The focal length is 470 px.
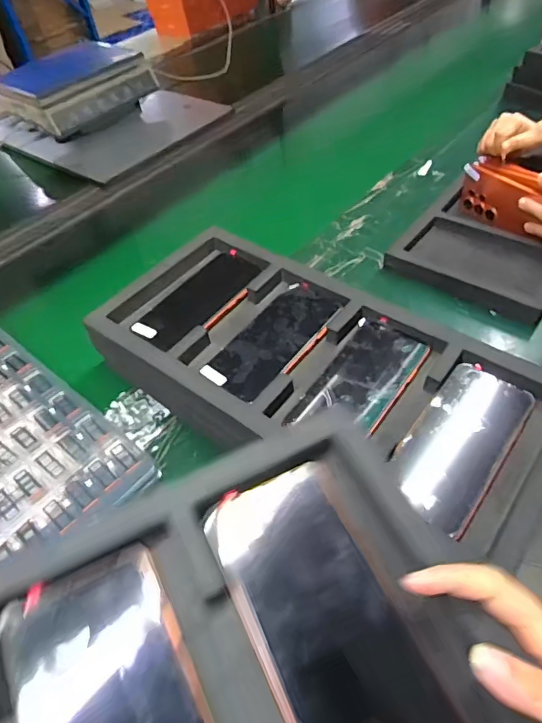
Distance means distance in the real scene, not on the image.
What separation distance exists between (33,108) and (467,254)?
95.5 cm

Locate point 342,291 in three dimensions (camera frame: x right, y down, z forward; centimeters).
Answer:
(8.4, -8.1, 55.2)

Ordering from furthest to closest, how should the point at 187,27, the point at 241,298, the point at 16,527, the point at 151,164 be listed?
the point at 187,27
the point at 151,164
the point at 241,298
the point at 16,527

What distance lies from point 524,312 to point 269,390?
370mm

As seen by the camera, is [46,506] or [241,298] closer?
[46,506]

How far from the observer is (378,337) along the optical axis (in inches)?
20.09

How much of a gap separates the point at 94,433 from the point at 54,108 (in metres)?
0.838

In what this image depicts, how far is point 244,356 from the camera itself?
507mm

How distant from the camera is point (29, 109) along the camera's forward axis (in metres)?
1.031

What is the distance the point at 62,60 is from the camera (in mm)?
1276

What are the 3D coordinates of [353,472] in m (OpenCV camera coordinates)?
(0.053, 0.071, 0.300)

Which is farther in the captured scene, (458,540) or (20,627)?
(458,540)

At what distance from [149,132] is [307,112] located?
110.3 centimetres

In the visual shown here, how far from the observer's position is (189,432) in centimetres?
55.1

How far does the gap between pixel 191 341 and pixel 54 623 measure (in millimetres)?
308

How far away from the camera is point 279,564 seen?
10.53 inches

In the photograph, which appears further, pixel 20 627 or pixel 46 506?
pixel 46 506

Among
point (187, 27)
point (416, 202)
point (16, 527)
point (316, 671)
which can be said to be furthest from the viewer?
point (187, 27)

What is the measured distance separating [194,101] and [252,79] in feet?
2.028

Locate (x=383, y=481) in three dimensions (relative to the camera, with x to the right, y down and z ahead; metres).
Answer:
(0.070, 0.074, 0.292)

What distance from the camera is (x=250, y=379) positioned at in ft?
1.583

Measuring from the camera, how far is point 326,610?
258mm

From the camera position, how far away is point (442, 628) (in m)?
0.254
